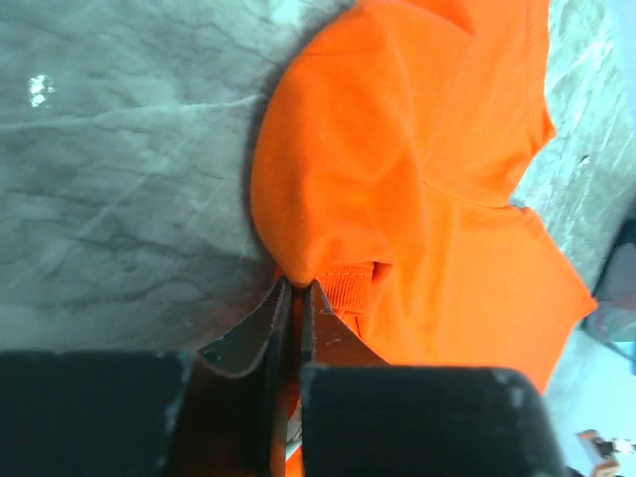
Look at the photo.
To grasp the orange fabric seen at (407, 123), the jaws have to slide right.
Relative to the camera, the orange fabric seen at (407, 123) sits at a depth of 17 cm.
